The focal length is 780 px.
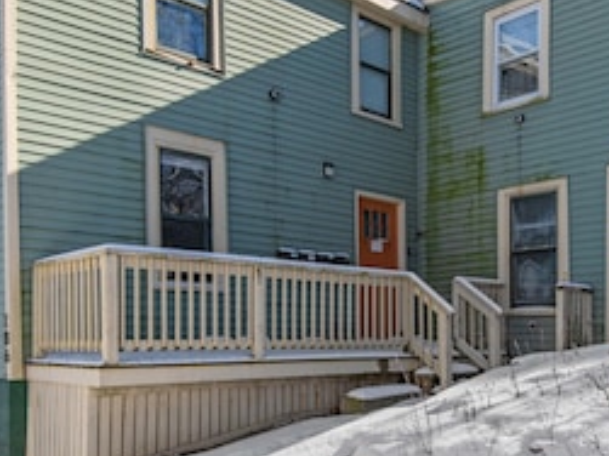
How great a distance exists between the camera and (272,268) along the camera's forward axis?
720cm

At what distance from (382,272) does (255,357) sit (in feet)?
5.74

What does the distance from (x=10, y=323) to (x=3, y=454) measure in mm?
1225

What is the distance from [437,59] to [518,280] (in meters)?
3.34

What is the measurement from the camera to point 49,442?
6693 mm

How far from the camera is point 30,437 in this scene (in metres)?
6.98

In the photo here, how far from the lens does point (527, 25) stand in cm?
982

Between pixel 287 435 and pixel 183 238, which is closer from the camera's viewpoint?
pixel 287 435

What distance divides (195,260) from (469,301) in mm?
3194

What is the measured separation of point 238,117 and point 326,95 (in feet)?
4.71

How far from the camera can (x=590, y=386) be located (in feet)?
15.6

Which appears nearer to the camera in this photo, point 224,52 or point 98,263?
point 98,263

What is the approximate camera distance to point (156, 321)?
7.48 meters

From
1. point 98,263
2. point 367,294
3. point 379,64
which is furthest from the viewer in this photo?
point 379,64

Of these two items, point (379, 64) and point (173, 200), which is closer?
point (173, 200)

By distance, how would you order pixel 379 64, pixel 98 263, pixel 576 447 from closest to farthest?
1. pixel 576 447
2. pixel 98 263
3. pixel 379 64

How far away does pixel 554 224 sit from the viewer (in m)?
9.29

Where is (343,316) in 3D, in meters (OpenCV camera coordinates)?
(0.40, 0.89, 7.80)

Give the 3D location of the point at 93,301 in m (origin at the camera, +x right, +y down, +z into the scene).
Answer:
(-1.69, 0.60, 6.32)

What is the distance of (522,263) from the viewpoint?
952 cm

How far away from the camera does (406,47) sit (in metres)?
10.9

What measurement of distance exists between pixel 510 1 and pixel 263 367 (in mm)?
5899

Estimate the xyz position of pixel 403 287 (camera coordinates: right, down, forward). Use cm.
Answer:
(106, 63, 822)
